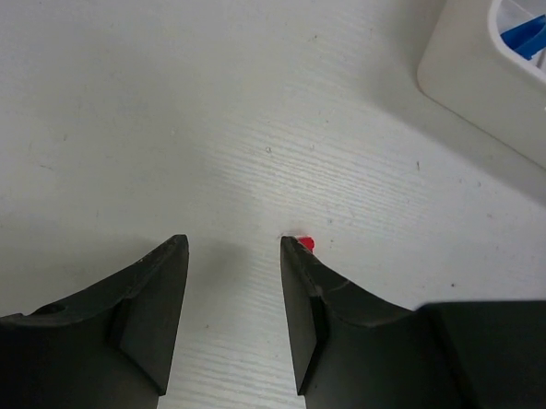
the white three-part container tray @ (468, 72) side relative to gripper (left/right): right
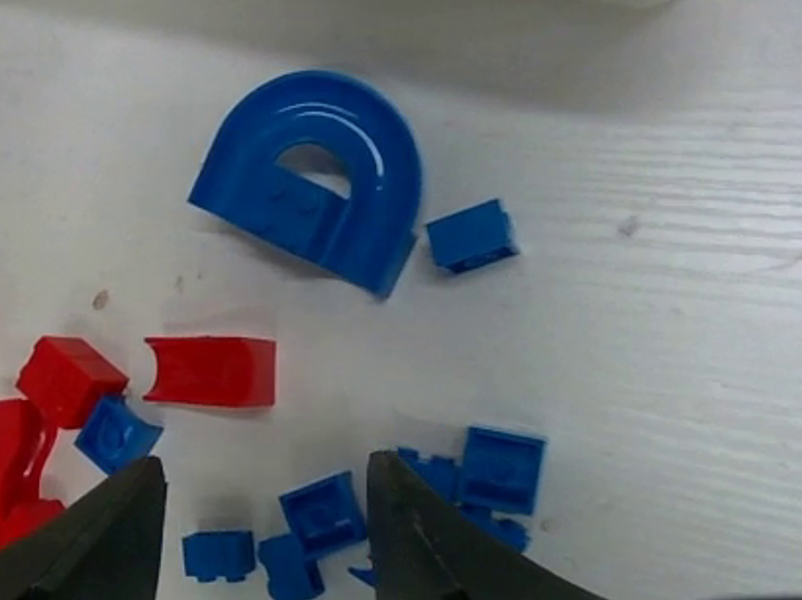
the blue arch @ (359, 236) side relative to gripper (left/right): right
